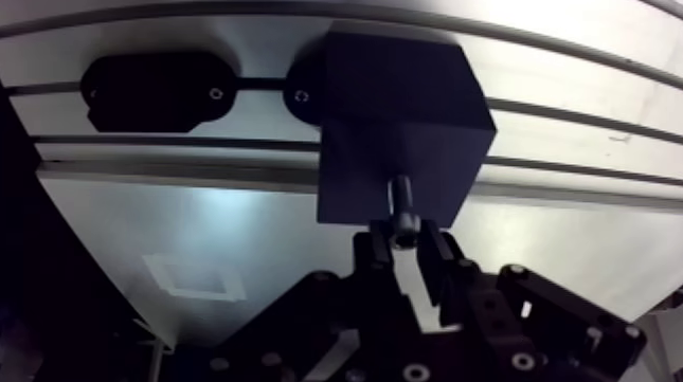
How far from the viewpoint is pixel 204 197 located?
0.29 m

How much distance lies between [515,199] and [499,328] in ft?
0.74

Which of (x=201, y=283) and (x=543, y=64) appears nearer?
(x=543, y=64)

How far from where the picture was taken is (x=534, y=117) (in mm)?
245

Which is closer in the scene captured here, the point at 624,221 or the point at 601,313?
the point at 601,313

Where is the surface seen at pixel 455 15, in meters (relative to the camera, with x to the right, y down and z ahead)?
(0.060, -0.091, 0.191)

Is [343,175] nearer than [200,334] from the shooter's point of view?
Yes

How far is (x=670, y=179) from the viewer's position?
29.3 centimetres

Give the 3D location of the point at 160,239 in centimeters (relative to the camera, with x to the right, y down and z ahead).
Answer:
(-16.4, 4.4, 34.1)

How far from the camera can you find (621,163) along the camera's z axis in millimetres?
274

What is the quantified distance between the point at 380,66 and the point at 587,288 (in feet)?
1.36

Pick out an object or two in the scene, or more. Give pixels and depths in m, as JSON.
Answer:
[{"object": "black block", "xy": [402, 110], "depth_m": 0.167}, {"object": "slotted tabletop", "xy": [582, 237], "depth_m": 0.338}]

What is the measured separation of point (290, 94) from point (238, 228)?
0.14 meters

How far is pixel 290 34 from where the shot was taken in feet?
0.67

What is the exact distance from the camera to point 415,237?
6.68 inches

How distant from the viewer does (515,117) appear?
24.7 cm

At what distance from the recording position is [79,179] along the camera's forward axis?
274 millimetres
